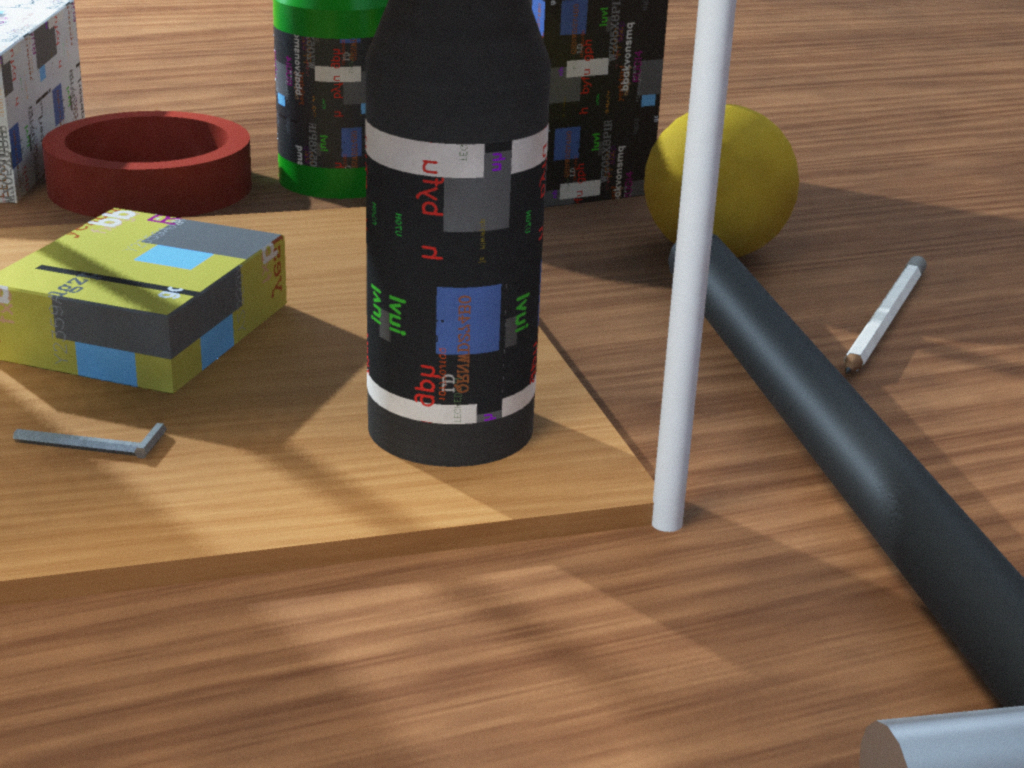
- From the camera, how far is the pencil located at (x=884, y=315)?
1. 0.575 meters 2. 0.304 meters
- 1
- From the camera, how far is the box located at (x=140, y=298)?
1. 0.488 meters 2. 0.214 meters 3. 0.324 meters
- 1
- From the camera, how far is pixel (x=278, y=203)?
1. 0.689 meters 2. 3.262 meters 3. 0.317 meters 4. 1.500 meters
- 1
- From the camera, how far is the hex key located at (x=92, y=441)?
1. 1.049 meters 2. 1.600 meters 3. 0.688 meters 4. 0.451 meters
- 4
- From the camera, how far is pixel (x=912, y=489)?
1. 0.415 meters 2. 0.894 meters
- 1
